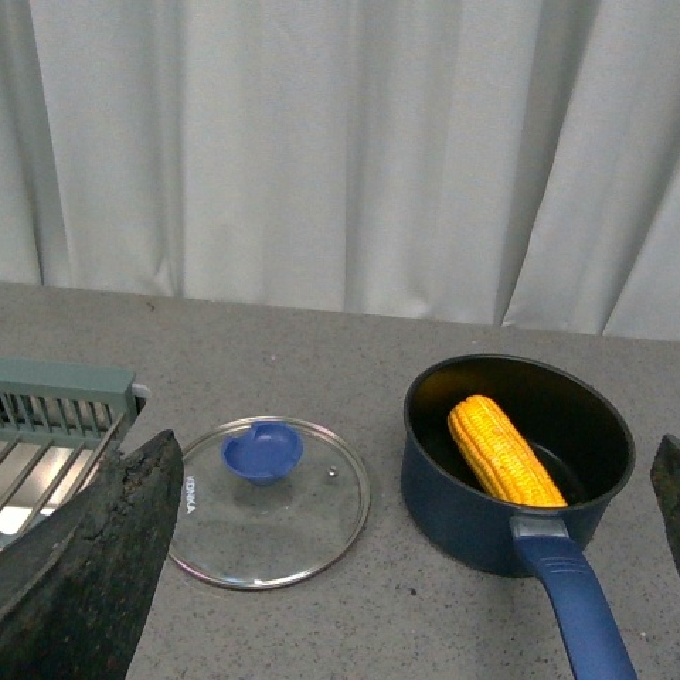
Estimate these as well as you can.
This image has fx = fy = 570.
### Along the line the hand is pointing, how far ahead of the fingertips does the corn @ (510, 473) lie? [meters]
0.230

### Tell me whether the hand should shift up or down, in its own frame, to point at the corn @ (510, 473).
down

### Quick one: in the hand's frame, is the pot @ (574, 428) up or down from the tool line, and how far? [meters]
down by 0.229

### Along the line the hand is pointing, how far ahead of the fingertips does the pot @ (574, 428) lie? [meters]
0.299

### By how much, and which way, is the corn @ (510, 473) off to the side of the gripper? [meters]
right by 0.099

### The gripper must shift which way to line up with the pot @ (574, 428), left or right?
right

